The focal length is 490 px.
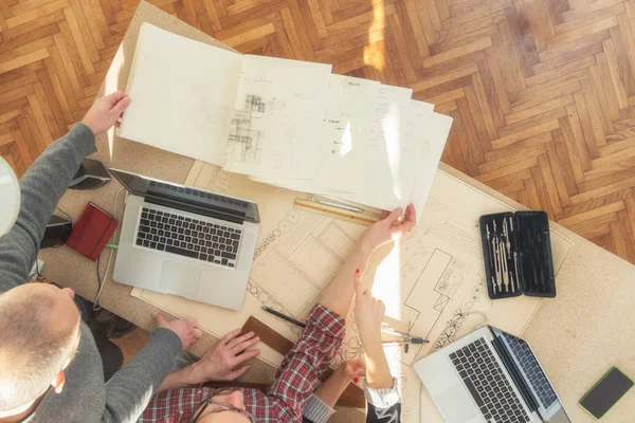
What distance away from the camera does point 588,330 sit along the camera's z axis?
1.22 meters

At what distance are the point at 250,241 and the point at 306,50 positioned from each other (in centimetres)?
58

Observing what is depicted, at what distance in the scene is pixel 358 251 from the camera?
48.3 inches

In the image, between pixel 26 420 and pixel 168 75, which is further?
pixel 168 75

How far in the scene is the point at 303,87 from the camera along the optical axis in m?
1.25

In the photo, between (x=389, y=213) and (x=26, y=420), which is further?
(x=389, y=213)

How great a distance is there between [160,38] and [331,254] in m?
0.71

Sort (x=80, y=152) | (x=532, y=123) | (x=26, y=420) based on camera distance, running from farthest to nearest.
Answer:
(x=532, y=123), (x=80, y=152), (x=26, y=420)

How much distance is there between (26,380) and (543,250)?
1.12 meters

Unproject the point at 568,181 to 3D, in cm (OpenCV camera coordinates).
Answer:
(69, -8, 134)

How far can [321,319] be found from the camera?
1193 millimetres

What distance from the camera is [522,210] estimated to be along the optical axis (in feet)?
4.11

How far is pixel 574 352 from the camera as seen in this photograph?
1.22 metres

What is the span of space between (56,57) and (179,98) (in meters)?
0.53

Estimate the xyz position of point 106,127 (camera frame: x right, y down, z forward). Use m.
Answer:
(-0.52, -0.21, 1.19)

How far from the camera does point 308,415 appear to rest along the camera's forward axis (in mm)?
1241

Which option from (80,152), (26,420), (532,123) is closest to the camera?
(26,420)

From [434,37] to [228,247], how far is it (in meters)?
0.82

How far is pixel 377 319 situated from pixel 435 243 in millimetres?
247

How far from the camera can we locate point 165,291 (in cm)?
125

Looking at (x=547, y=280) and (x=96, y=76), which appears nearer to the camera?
(x=547, y=280)

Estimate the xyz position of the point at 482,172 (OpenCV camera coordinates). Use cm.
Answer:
(45, -11, 135)

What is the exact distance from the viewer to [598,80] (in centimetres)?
135
